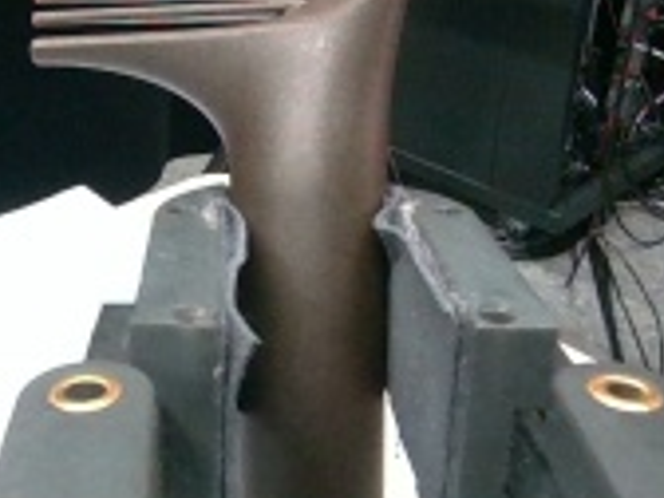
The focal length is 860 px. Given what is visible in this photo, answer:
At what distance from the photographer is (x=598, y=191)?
1604mm

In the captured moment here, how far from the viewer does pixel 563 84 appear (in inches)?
56.88

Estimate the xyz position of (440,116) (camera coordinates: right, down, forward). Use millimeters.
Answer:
(196, -245, 1605)

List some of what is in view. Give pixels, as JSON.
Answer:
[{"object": "dark brown comb", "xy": [298, 92]}]

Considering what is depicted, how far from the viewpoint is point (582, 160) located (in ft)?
5.30

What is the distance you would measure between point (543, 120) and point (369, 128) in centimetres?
146.5

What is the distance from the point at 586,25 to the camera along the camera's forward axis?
1430 mm

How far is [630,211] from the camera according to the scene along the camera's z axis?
1712mm

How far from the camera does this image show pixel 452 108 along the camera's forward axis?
1.58 m

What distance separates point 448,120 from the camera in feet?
5.23

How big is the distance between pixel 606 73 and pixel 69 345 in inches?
56.61

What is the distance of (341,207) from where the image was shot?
0.270ft

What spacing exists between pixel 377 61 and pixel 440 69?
1525 millimetres

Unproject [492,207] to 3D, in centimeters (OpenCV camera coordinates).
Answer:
(28.5, -7.7, 160.0)
